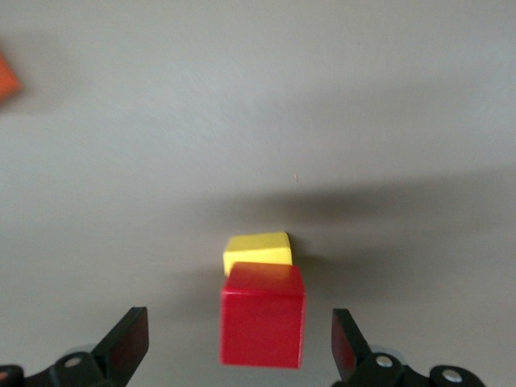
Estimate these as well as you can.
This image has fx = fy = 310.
Does a 0.9 inches opening suffice to grasp the red block located at (264, 298) across its width? -> no
Say which is nearer to the lens: the red block located at (264, 298) or the yellow block located at (269, 247). Answer in a sentence. -> Comparing the red block located at (264, 298) with the yellow block located at (269, 247), the nearer to the camera is the red block.
How far from the yellow block located at (269, 247) is the red block located at (264, 298)? Answer in a sentence. -> Going straight from the red block located at (264, 298) to the yellow block located at (269, 247) covers 2.3 inches.
